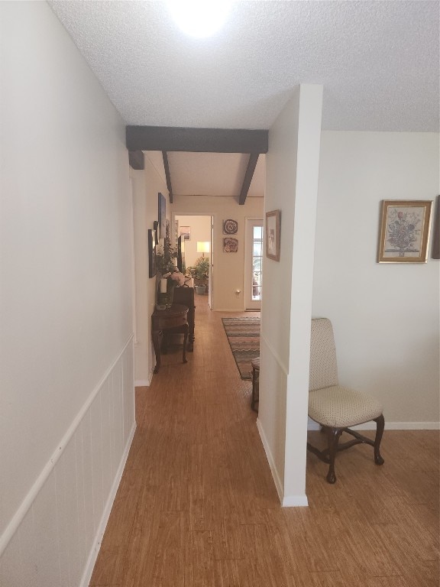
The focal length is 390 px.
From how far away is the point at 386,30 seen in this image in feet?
4.88

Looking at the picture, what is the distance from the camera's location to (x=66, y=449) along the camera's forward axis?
1507 mm

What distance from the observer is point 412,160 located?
2.97 meters

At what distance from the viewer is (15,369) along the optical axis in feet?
3.57

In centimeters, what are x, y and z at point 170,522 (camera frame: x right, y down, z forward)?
(-28, 128, 216)

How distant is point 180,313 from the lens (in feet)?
14.8

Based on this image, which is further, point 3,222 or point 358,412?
point 358,412

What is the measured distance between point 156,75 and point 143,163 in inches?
69.6

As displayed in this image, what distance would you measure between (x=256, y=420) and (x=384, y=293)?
1.53 meters

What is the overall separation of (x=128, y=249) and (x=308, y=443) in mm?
1954

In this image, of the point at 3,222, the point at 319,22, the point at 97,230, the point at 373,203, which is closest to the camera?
the point at 3,222

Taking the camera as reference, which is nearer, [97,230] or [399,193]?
[97,230]

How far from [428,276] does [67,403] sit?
2833mm

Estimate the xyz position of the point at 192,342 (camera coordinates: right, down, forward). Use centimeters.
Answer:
(-39, 70, 559)

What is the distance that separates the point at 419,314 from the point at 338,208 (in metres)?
1.11

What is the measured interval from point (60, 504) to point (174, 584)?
0.74 metres

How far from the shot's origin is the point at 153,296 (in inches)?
182

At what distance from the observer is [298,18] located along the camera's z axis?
141 cm

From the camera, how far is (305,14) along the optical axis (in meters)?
1.39

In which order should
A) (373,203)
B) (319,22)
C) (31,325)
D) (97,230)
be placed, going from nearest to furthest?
(31,325), (319,22), (97,230), (373,203)

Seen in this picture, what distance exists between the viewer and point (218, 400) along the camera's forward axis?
379 centimetres

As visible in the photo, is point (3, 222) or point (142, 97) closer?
point (3, 222)

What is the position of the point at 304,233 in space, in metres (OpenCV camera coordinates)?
(0.46, -0.33, 2.12)
